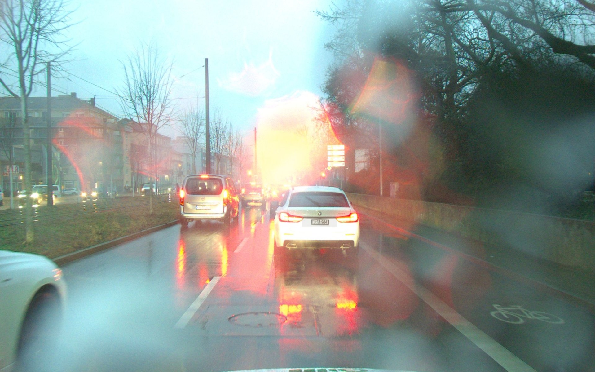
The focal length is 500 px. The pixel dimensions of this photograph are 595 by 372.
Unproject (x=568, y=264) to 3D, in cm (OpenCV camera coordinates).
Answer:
(460, 134, 864)

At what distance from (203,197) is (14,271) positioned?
1367cm

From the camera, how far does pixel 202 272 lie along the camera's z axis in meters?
17.1

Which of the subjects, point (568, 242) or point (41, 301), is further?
point (568, 242)

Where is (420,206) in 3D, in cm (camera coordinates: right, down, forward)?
(435, 84, 1840)

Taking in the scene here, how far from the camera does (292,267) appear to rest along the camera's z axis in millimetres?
9846

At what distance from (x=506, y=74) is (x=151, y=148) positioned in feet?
46.0

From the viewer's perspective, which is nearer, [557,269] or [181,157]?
[557,269]

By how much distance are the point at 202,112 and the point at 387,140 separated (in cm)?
1220

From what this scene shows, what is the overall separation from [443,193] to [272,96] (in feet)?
116

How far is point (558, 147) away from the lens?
12.1 meters

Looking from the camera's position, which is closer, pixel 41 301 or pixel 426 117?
pixel 41 301

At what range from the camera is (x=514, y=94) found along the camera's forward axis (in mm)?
15282

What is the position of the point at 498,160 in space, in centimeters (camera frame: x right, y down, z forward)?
(621, -68, 1585)

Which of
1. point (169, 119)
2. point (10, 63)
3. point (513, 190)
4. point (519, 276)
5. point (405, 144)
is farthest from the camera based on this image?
point (405, 144)

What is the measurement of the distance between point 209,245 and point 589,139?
1200 cm

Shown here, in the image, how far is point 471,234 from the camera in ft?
43.5

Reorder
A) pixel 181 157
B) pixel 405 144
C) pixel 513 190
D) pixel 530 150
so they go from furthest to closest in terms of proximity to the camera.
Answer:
1. pixel 405 144
2. pixel 181 157
3. pixel 513 190
4. pixel 530 150

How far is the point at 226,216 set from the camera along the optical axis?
56.7 feet

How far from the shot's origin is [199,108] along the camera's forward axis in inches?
1221

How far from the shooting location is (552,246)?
30.3ft

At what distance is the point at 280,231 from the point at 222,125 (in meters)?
32.1

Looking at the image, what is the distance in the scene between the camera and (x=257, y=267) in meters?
9.77
